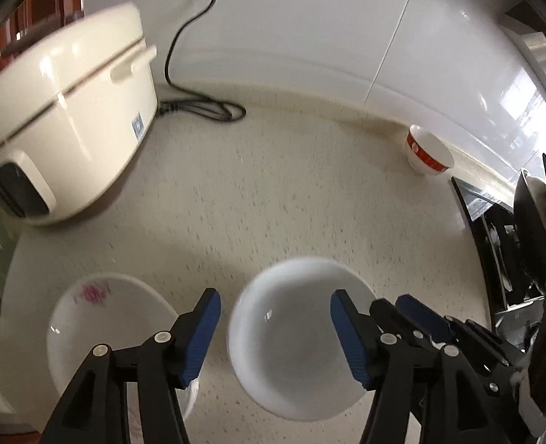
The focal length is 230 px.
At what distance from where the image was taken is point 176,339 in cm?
7.3

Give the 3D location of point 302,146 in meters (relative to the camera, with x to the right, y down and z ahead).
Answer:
(0.042, -0.110, 0.320)

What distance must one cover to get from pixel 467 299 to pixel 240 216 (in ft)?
1.089

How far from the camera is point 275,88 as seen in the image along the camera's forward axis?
1.108 feet

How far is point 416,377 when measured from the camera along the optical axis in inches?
2.29

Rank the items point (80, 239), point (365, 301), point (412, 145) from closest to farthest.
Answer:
point (365, 301)
point (80, 239)
point (412, 145)

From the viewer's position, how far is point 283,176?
0.280 meters

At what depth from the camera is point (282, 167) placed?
0.946 ft

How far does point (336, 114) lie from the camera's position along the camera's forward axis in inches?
14.44

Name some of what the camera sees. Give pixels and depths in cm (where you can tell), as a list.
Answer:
- pink flower [95, 293]: 14.3 cm
- plain white bowl [300, 352]

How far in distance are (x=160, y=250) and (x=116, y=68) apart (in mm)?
186

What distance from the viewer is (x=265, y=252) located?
21.9 cm

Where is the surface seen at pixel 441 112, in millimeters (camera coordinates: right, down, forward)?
(337, -227, 329)

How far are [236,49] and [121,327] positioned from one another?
386mm

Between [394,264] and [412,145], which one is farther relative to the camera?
[412,145]

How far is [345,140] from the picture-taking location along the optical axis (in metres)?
0.350

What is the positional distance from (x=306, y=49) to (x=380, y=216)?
274 mm

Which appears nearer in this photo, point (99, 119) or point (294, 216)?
point (99, 119)
